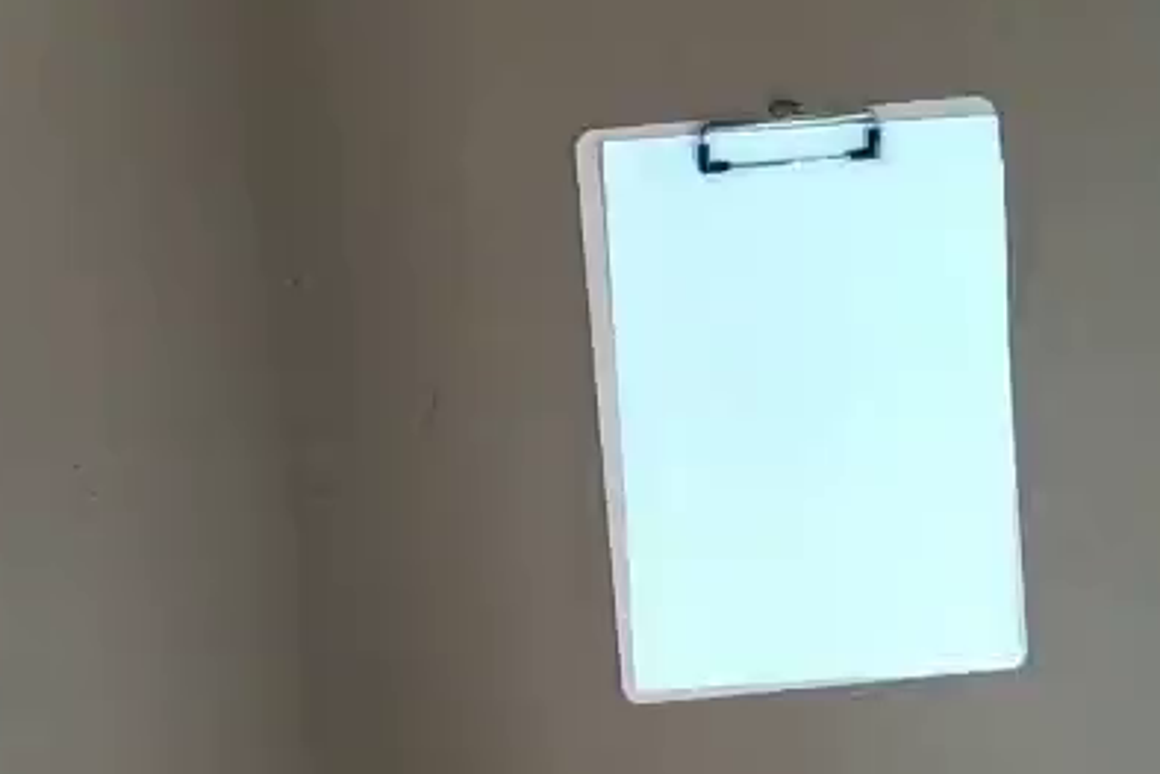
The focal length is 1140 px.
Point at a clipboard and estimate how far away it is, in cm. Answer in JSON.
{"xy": [799, 272], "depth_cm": 61.1}
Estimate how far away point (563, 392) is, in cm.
61.5
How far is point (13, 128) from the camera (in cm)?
60.6
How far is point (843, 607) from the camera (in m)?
0.622
